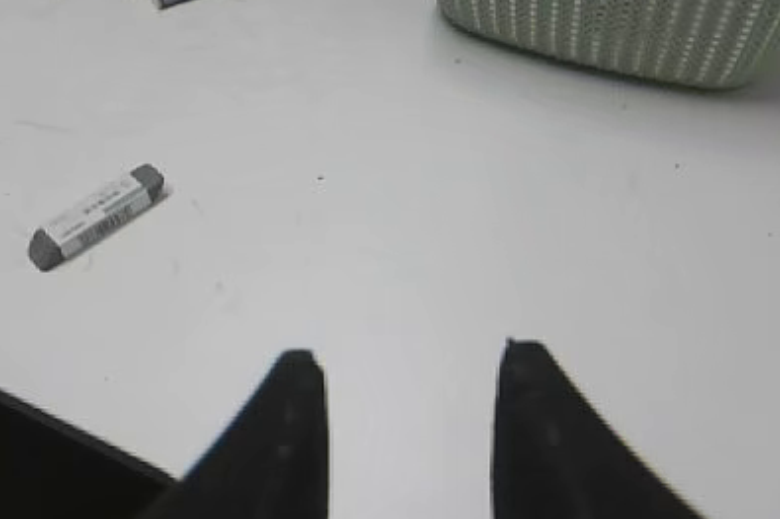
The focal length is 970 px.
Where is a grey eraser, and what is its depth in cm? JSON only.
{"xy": [95, 218], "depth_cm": 42.6}
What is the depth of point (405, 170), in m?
0.444
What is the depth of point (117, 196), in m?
0.434
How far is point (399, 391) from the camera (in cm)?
37.4
